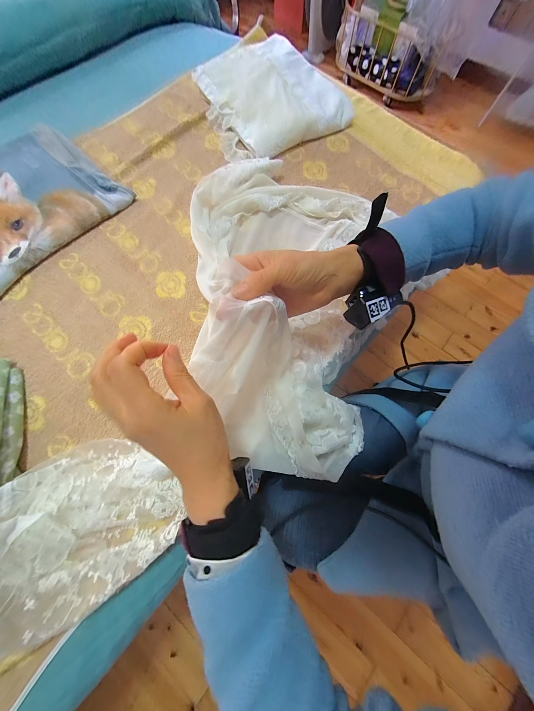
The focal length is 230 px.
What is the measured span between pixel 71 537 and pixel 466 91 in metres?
2.234

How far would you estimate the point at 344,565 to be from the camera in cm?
30.0

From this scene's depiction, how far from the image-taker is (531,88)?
1.069m

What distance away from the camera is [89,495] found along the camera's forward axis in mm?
302

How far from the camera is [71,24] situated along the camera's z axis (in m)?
0.521

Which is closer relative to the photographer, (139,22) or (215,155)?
(215,155)

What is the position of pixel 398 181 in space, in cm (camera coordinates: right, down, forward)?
(27.0, -35.6, 47.4)

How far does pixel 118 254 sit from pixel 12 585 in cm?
45.2

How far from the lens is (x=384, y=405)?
1.338 ft

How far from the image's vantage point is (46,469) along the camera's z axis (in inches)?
11.96

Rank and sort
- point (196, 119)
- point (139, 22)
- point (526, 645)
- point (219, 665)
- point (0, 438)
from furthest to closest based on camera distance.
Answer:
point (139, 22) → point (196, 119) → point (0, 438) → point (219, 665) → point (526, 645)

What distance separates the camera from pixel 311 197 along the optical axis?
42.4cm

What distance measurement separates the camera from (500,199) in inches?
9.10

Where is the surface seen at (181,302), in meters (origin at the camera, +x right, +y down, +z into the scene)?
(-0.139, -0.086, 0.375)

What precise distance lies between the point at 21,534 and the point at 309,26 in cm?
230.0

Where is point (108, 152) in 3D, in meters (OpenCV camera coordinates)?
(-0.312, -0.401, 0.457)

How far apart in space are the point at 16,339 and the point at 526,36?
90.58 inches

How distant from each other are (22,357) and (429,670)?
117.5 centimetres

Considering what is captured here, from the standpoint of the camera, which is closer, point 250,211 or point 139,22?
point 250,211

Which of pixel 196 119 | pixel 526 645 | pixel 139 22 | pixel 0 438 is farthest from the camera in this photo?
pixel 139 22

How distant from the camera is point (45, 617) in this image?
0.269m

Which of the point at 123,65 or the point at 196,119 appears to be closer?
the point at 196,119
